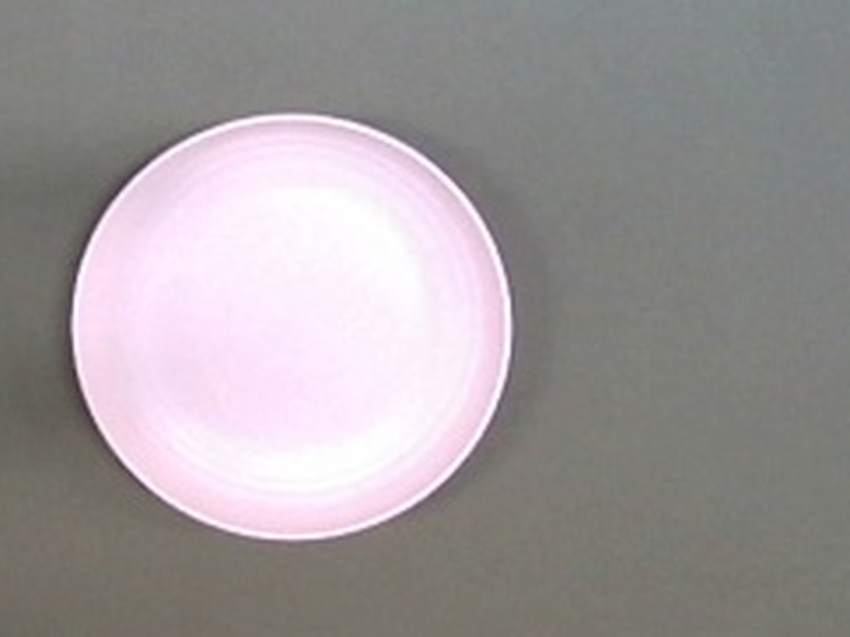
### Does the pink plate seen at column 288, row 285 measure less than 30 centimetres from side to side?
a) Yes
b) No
a

